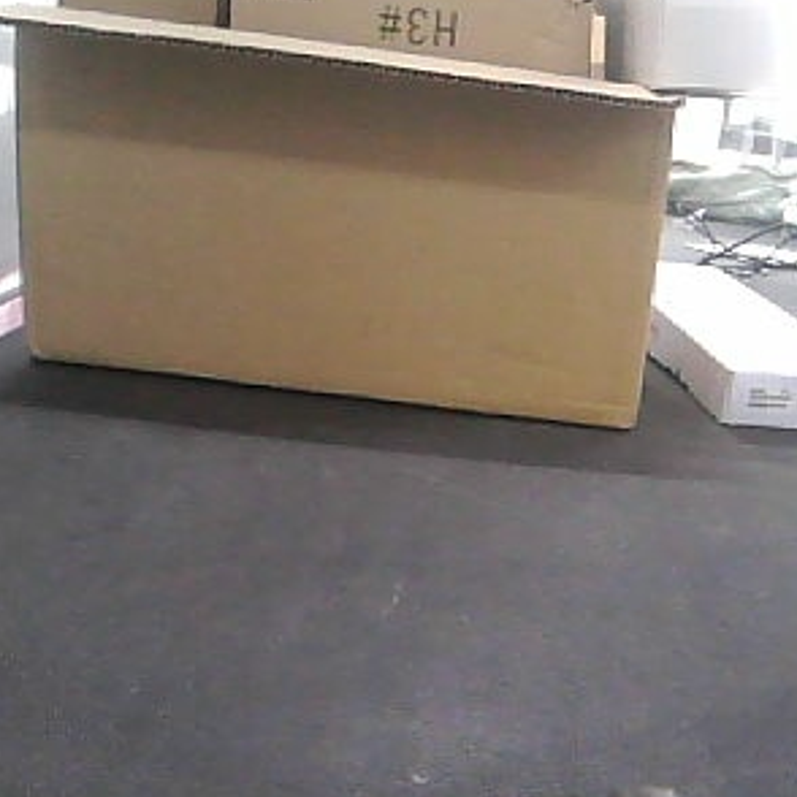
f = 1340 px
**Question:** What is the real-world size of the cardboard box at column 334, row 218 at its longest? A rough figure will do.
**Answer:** 44 cm.

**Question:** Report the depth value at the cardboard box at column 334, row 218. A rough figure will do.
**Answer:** 94 cm.

